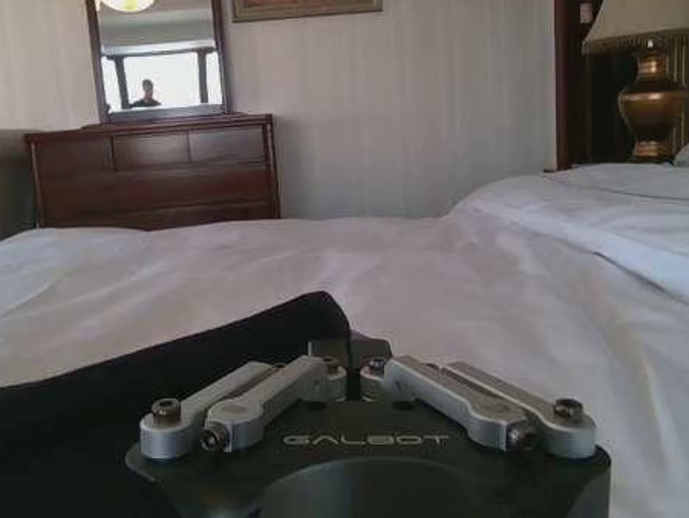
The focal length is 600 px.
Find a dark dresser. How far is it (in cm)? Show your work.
Pixel: (202, 169)
Edge pixels: (36, 184), (274, 165)
Span in the image = sqrt((274 - 36)^2 + (184 - 165)^2) = 239 px
True span ≈ 112.5 cm
Distance = focal length * true span / span in the image = 600 * 112.5 / 239 = 282.4 cm
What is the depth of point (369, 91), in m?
3.279
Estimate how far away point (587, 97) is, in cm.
316.6
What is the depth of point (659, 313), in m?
0.589
